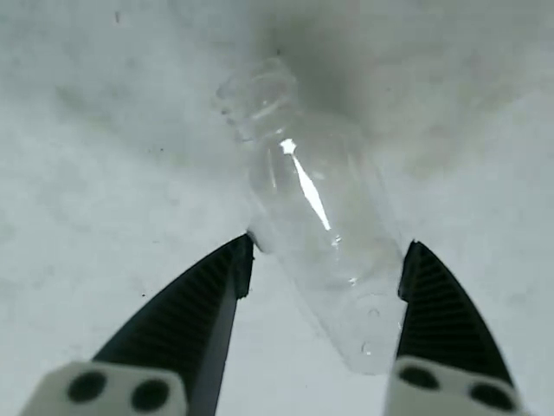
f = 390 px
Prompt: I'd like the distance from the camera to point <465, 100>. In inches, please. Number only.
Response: 6.0

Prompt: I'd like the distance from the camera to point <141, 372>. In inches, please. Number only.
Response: 2.8

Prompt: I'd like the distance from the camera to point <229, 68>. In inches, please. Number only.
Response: 5.5

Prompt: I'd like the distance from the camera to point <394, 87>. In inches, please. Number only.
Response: 5.8

